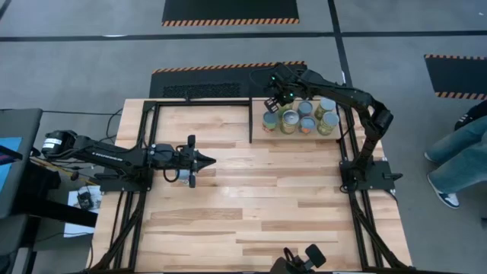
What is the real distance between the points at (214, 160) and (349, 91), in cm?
50.3
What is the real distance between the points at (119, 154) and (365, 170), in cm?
85.6
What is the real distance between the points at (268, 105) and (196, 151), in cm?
32.0
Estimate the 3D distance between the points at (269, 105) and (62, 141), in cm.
68.5
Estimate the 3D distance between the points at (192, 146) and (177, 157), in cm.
6.7
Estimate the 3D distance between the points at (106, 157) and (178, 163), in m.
0.22
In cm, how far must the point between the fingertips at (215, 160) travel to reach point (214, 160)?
1.0
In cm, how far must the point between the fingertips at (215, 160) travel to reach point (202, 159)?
4.7
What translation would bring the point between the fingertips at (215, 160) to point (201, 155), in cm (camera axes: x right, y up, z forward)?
-4.9, 2.1, -2.2
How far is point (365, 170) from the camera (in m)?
0.90
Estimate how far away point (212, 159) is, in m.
0.88
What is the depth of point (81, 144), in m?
0.71
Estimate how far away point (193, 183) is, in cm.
81.2
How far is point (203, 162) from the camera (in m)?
0.86
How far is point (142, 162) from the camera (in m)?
0.81
